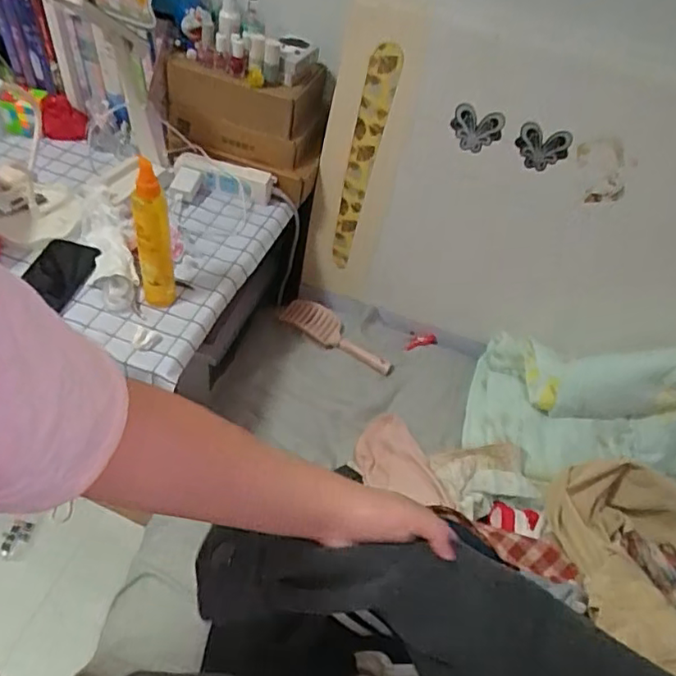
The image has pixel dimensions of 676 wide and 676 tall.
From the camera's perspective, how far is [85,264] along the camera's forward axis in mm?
851

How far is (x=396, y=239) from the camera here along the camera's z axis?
1.104m

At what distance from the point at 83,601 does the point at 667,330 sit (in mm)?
1205

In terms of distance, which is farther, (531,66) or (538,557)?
(531,66)

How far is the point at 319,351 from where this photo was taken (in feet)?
3.522

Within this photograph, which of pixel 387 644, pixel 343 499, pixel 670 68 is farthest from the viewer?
pixel 670 68

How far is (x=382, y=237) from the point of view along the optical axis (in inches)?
43.56

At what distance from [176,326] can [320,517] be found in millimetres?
439

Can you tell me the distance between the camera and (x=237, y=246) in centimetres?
91.7

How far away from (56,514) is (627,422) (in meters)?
1.120

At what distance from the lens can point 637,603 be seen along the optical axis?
0.657 m

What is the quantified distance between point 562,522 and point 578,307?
0.421m

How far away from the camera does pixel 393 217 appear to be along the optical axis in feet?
3.510

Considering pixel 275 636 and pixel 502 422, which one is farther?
pixel 502 422

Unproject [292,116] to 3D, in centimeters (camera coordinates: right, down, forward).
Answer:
(-7.3, -35.4, 94.2)

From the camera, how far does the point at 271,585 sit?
44.6 centimetres

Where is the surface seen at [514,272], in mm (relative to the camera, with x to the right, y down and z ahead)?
(324, -120, 1078)

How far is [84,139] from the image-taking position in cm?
102.4

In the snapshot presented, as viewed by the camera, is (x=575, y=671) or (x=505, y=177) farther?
(x=505, y=177)

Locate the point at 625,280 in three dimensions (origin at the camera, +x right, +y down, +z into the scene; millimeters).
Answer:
(497, -100, 1015)

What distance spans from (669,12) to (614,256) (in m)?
0.384

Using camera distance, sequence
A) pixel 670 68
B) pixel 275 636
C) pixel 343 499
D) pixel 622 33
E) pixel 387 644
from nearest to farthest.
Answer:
pixel 343 499 < pixel 387 644 < pixel 275 636 < pixel 622 33 < pixel 670 68

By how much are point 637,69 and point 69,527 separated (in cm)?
140.0
